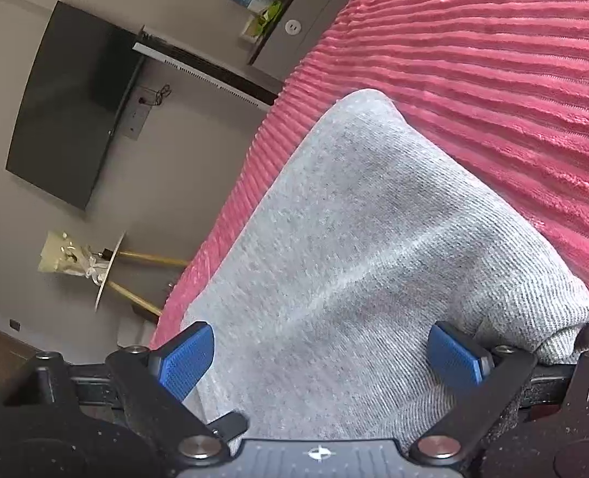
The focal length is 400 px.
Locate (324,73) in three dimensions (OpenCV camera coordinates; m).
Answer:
(0.035, -0.207, 0.480)

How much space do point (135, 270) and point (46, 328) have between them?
0.878 m

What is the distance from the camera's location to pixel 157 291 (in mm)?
2269

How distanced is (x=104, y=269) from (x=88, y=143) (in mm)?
645

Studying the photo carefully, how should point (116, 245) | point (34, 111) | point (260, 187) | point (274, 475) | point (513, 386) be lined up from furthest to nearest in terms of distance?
point (116, 245), point (34, 111), point (260, 187), point (513, 386), point (274, 475)

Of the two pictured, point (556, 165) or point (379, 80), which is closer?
point (556, 165)

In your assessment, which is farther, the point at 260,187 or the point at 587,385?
the point at 260,187

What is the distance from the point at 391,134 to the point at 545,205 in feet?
0.240

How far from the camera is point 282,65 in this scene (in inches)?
56.28

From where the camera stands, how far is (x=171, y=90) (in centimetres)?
179.5

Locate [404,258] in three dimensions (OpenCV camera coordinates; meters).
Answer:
(0.039, 0.007, 0.142)

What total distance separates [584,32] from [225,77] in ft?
5.276

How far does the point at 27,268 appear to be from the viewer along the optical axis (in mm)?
2087

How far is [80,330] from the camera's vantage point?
7.627 ft

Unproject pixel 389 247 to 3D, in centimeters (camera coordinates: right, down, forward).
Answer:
(3.7, 0.4, 15.6)

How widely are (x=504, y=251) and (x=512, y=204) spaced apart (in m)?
0.059

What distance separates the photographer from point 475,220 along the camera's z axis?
12.1 cm

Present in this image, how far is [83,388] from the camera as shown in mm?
81

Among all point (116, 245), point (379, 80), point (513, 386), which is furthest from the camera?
point (116, 245)

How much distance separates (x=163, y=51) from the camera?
58.68 inches

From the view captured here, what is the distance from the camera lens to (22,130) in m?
1.707

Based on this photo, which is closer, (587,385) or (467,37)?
(587,385)

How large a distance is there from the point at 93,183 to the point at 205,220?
645 mm
